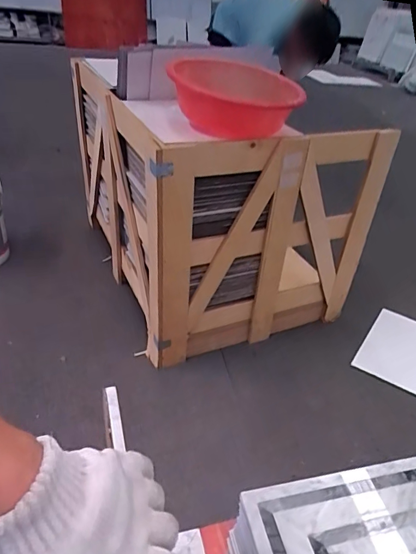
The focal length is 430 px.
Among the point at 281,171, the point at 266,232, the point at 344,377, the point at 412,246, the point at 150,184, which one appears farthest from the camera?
the point at 412,246

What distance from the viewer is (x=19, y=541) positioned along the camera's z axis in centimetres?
24.0

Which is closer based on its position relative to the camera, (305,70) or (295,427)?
(295,427)

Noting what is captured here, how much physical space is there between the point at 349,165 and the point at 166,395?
909 mm

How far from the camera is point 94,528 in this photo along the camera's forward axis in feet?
0.870

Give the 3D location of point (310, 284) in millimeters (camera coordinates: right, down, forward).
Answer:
(372, 29, 1554)

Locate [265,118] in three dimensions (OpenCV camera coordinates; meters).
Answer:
(0.150, -0.414, 1.113)

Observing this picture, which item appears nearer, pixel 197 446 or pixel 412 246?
pixel 197 446

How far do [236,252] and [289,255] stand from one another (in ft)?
0.709

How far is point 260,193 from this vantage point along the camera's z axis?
3.926ft

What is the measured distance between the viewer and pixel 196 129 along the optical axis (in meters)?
1.208

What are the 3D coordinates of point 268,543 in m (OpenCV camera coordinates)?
(0.088, 0.390, 0.624)

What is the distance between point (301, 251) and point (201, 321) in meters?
0.409

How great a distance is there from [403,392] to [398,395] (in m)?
0.024

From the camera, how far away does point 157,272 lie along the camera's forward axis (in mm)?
1280

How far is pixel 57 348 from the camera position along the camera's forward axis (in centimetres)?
152.6

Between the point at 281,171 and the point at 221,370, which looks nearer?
the point at 281,171

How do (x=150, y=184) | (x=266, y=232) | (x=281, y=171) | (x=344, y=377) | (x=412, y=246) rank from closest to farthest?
(x=150, y=184) → (x=281, y=171) → (x=266, y=232) → (x=344, y=377) → (x=412, y=246)

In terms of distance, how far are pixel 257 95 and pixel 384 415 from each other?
103.6 cm

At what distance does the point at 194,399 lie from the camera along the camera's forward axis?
1.349 meters

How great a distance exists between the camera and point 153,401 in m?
1.357

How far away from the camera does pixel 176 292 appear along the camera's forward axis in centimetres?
130.8

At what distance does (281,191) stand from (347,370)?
67.5 cm
